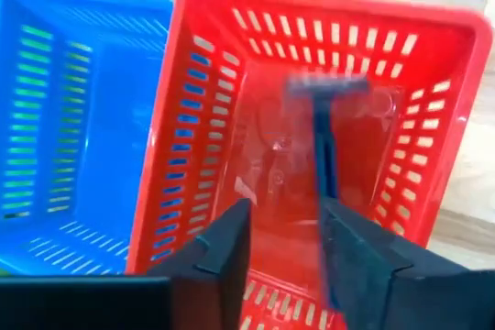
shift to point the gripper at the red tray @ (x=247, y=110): 0.020 meters left; 0.025 meters up
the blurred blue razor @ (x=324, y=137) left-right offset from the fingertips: 0.021 meters right
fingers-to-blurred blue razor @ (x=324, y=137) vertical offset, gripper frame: 0.015 meters up
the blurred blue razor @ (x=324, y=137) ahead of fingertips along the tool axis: 0.053 meters
